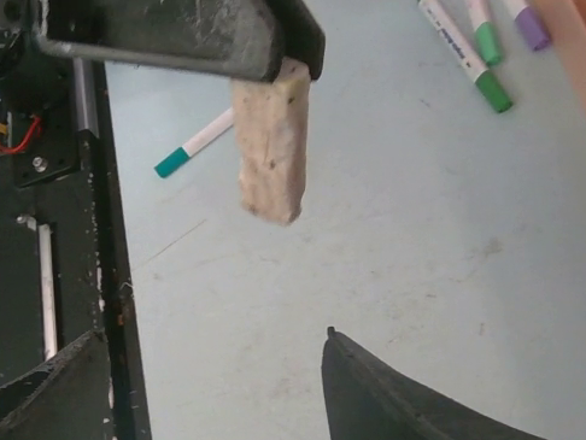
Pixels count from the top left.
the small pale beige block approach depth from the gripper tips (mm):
45
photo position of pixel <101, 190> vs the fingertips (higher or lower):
higher
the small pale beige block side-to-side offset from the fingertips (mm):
15 to the right
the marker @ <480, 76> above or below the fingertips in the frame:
above
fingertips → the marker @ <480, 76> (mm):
334
